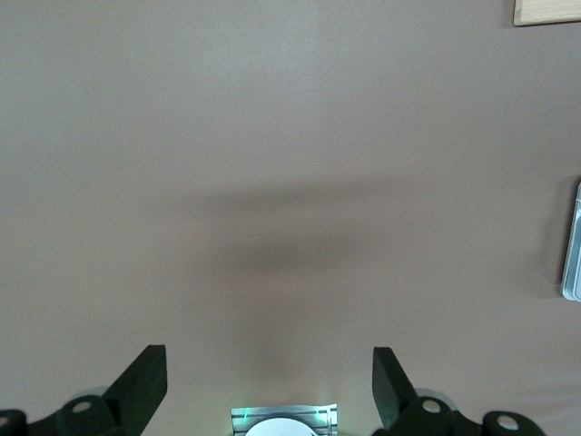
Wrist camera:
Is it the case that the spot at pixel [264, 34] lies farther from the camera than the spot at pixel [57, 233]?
no
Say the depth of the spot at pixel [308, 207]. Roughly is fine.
roughly 0.52 m
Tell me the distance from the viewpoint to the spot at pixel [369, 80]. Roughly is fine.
roughly 0.47 m
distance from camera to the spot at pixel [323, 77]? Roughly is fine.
roughly 0.47 m
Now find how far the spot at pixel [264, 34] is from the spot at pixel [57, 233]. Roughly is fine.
roughly 0.42 m
